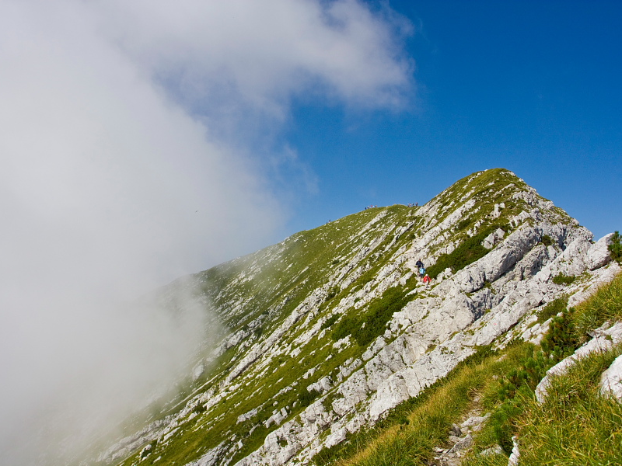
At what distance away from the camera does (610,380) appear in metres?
4.54

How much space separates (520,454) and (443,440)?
11.9 feet

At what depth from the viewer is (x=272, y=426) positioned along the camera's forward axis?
4609cm

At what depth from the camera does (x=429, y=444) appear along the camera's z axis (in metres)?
7.10

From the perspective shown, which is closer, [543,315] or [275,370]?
[543,315]

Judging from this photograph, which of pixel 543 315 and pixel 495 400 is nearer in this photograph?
pixel 495 400

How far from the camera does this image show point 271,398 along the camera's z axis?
173 feet

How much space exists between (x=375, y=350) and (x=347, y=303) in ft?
74.4

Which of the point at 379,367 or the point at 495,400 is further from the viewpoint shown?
the point at 379,367

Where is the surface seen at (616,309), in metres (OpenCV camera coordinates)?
(7.54, 1.90, 6.65)

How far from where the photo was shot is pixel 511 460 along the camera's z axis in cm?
474

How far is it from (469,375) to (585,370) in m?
7.67

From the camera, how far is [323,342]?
56.3 meters

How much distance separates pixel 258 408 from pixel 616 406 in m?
59.7

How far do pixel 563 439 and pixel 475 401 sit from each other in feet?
21.7

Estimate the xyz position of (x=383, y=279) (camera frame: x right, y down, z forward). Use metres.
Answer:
(15.44, 9.98, 57.58)

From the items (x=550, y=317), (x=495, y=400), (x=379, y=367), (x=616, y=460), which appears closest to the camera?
(x=616, y=460)

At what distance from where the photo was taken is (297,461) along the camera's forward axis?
31.9 meters

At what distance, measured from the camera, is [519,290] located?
101 feet

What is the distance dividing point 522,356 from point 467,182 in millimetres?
74794

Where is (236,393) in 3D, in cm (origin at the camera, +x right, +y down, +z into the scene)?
(-1902, 4167, 7145)

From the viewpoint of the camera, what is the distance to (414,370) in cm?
2957

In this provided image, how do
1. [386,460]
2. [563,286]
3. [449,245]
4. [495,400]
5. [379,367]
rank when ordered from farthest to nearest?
[449,245]
[379,367]
[563,286]
[495,400]
[386,460]
